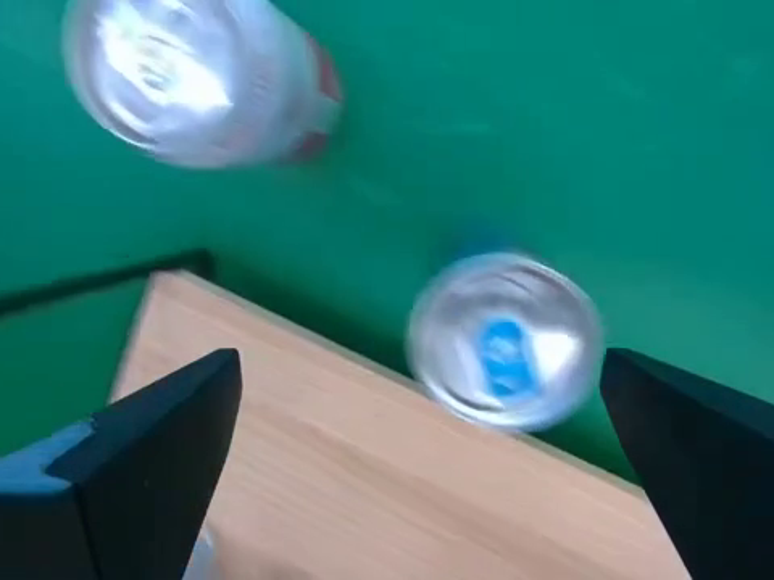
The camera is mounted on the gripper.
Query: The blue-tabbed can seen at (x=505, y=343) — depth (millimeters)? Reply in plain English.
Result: Looking through the camera, the blue-tabbed can seen at (x=505, y=343) is about 151 mm away.
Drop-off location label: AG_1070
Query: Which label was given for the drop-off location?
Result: AG_1070
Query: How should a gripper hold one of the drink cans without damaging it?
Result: Grip it gently around its sides, since thin metal can dent if squeezed too hard.
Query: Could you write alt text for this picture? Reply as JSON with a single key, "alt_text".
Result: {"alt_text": "Blurry view past dark gripper fingers of two metal drink cans on a green surface beside a pale wooden board"}
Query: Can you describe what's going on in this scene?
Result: Two dark gripper fingers reach in from the lower left and right over a green surface. Two shiny metal cans stand there, one at the upper left and one between the fingers, next to a pale wooden piece. The image is somewhat blurry.
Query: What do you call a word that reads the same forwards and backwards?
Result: A palindrome
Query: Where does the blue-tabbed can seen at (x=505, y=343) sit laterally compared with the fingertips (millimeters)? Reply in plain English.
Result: Relative to the jaws, the side-to-side position of the blue-tabbed can seen at (x=505, y=343) is 24 mm to the right.
